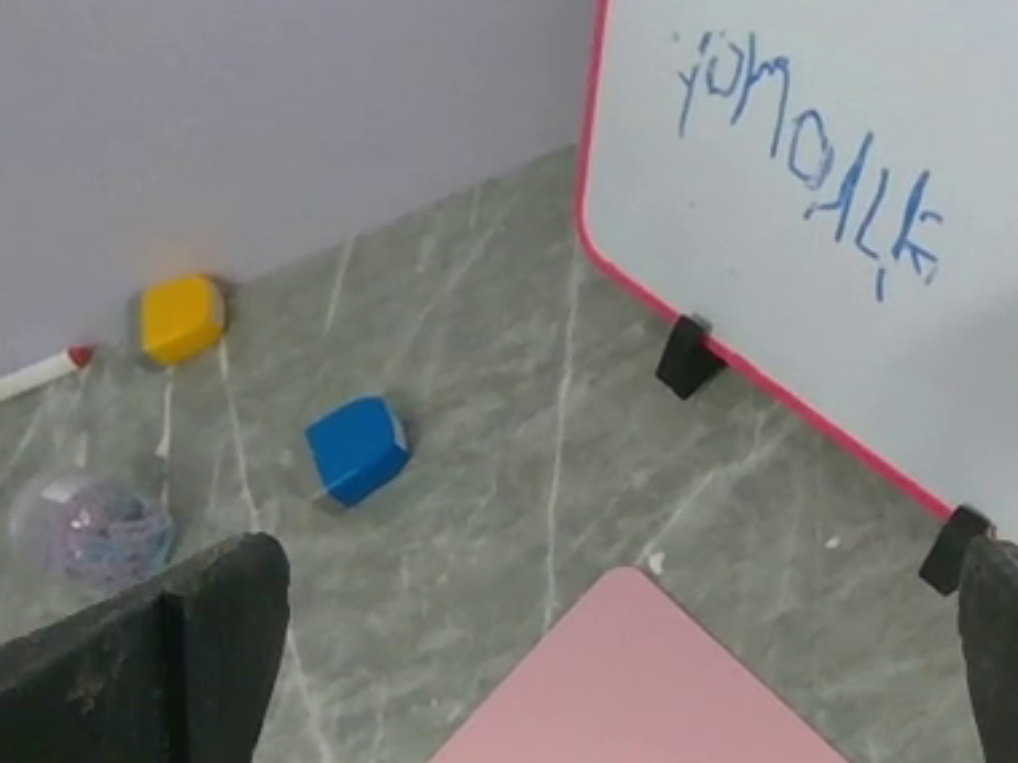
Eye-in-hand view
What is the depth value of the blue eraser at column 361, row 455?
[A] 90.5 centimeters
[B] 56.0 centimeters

B

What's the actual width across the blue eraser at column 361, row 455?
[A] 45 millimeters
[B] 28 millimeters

A

